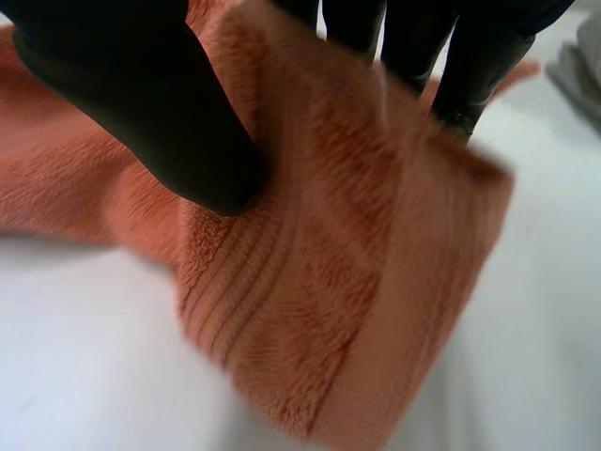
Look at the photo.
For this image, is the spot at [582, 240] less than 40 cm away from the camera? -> yes
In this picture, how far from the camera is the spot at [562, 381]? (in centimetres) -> 16.9 cm
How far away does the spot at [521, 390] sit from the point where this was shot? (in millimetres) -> 171 mm
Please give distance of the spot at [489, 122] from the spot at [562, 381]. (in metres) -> 0.224 m
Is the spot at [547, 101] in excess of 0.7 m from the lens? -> no
